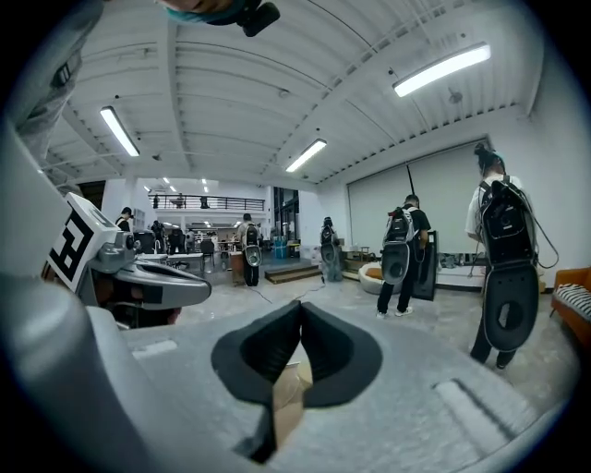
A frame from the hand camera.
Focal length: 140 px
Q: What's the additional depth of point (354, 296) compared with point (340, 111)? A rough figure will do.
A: Around 60 centimeters
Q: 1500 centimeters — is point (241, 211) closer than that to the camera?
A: Yes
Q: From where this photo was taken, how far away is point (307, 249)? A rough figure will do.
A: Around 531 centimeters
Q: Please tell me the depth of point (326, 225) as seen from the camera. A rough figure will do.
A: Around 327 centimeters
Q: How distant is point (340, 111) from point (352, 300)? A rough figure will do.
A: Around 312 centimeters
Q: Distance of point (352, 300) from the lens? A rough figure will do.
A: Around 215 centimeters
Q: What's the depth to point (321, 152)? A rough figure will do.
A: Around 295 centimeters
